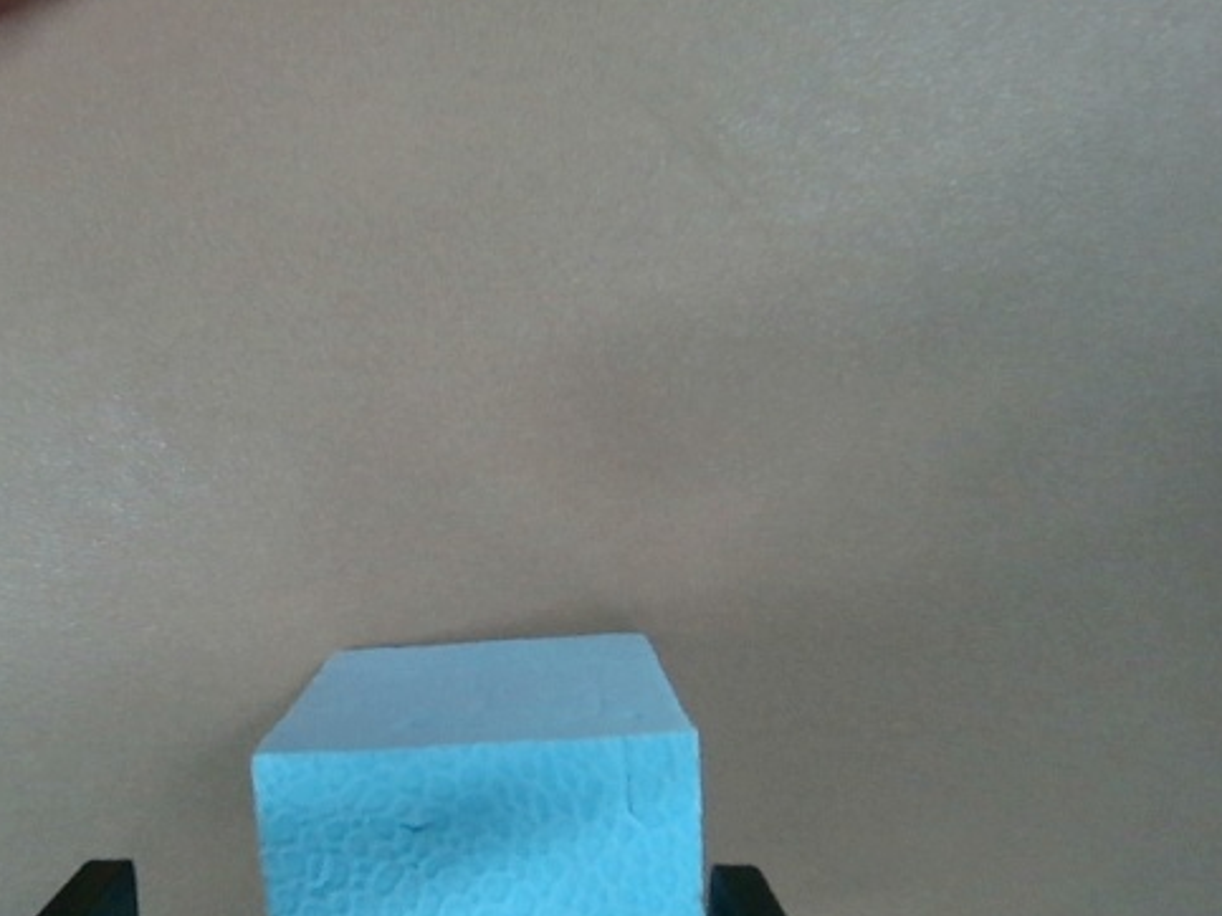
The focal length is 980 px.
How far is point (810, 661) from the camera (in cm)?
18.5
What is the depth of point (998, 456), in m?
0.18
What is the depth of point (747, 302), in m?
0.18
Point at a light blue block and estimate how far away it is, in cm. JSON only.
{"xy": [479, 810], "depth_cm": 12.6}
